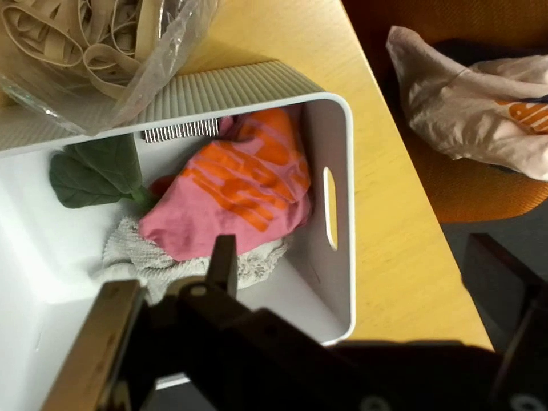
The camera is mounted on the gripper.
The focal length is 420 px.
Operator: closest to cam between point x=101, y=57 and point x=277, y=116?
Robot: point x=101, y=57
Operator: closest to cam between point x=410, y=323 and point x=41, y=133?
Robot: point x=41, y=133
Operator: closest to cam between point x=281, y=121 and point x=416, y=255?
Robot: point x=281, y=121
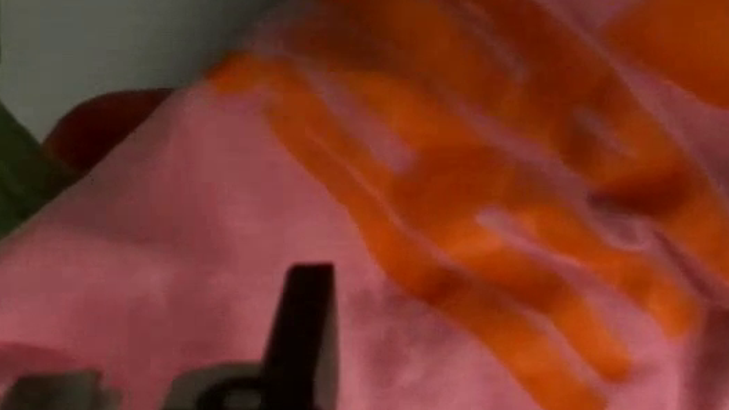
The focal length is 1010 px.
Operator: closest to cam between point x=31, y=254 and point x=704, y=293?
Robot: point x=31, y=254
